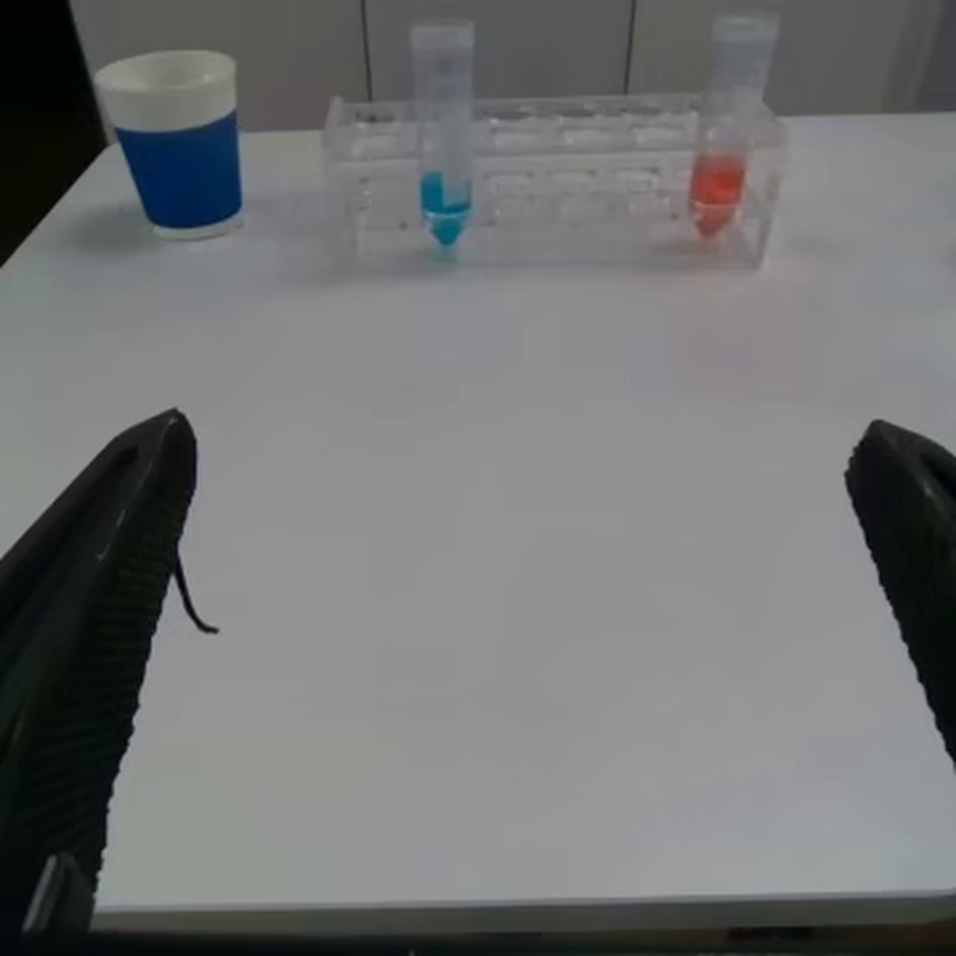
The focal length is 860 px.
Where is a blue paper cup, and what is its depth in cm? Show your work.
Location: (165, 91)
Endpoints: (163, 51), (172, 237)
Size in the image = sqrt((172 - 163)^2 + (237 - 51)^2) = 186 px
Real size: about 10.8 cm
Distance = focal length * real size / size in the image = 860 * 10.8 / 186 = 49.9 cm
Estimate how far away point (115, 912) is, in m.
0.220
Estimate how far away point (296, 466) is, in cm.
35.5
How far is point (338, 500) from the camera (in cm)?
33.8
